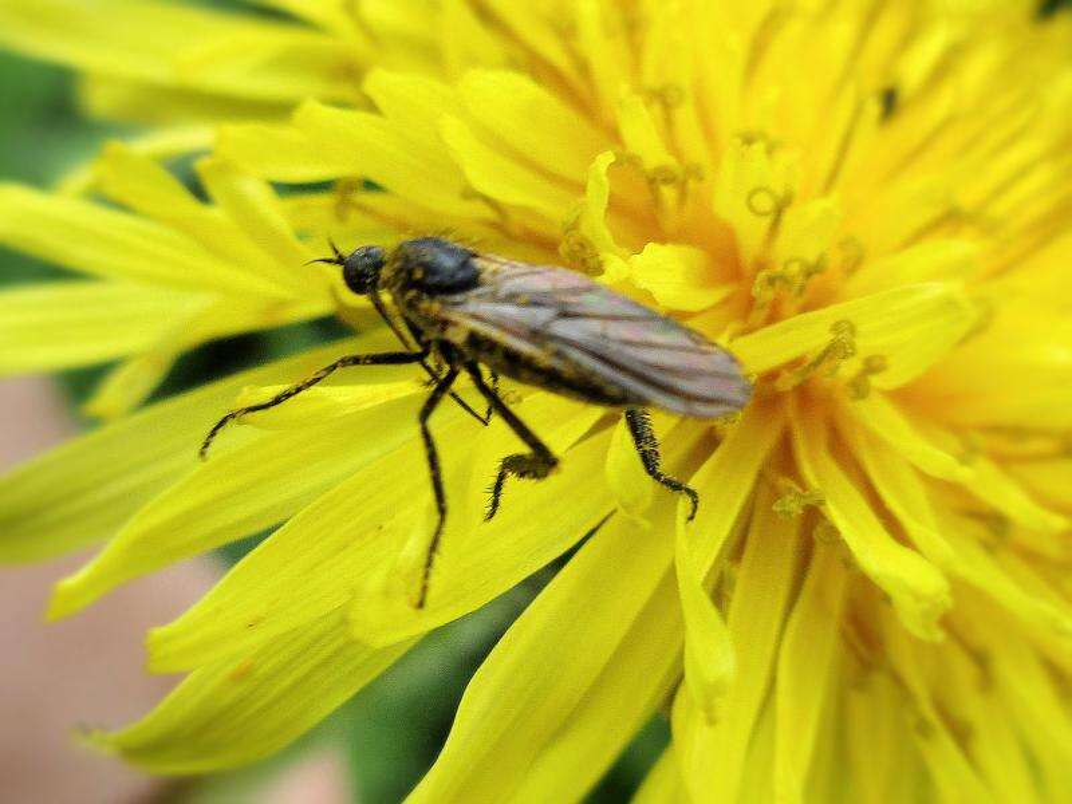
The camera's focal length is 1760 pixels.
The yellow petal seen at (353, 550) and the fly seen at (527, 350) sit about 0.6 centimetres from each other.
